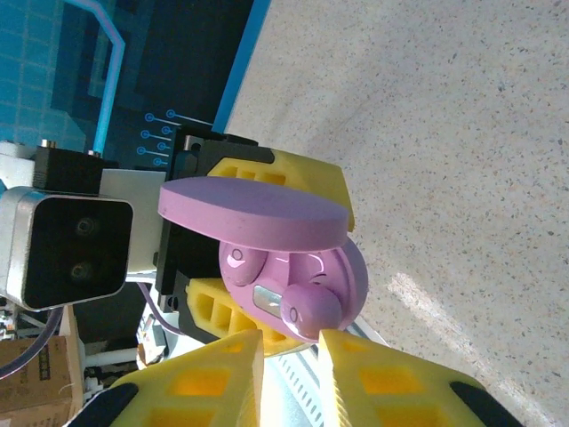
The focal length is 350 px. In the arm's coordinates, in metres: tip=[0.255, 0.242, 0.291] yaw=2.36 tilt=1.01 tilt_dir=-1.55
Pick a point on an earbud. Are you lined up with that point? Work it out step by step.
Earbud: pixel (311, 309)
Going straight down, the gripper lands at: (312, 342)
Gap right in the image: about 0.000 m
Gap up in the image: about 0.010 m
Image right, in the arm's axes = (cos(yaw), sin(yaw)) = (cos(2.36), sin(2.36)) = (-0.710, 0.704)
Image up, in the arm's axes = (-sin(yaw), cos(yaw)) = (-0.704, -0.710)
Move = gap right * image right + gap up * image up = 0.000 * (-0.710, 0.704) + 0.010 * (-0.704, -0.710) = (-0.007, -0.007) m
New position = tip + move = (0.255, 0.242) + (-0.007, -0.007) = (0.248, 0.235) m
Distance to move = sqrt((-0.007)^2 + (-0.007)^2) = 0.010 m
Lined up (within 0.02 m)? 0.010 < 0.02, so yes
